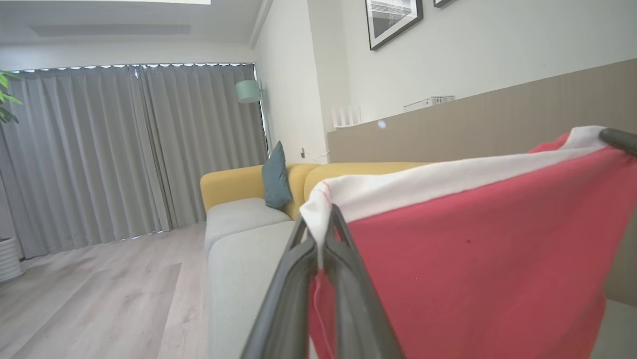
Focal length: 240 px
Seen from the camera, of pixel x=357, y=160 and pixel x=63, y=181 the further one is pixel x=63, y=181.
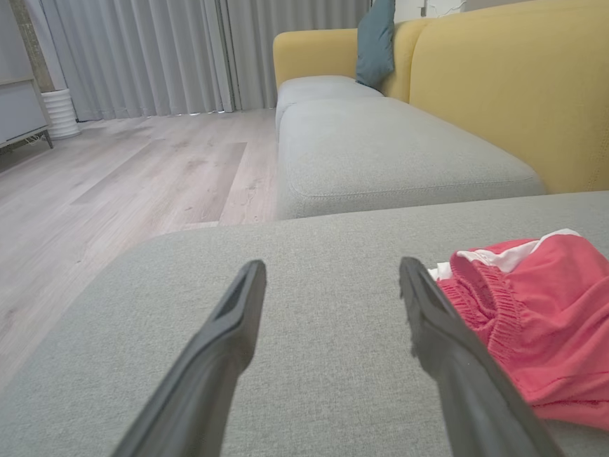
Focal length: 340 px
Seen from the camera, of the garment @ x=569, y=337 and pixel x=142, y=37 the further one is pixel x=142, y=37.
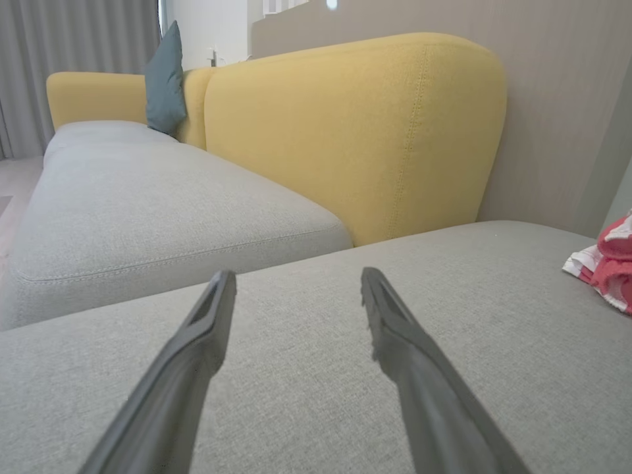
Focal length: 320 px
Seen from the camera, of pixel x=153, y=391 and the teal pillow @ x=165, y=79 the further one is the teal pillow @ x=165, y=79.
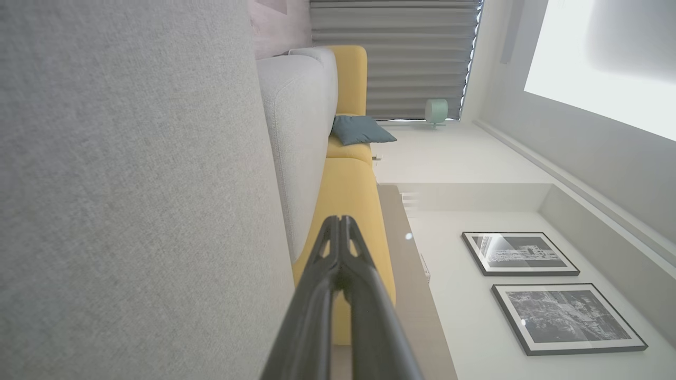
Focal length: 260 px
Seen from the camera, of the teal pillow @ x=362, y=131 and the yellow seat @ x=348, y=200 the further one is the teal pillow.
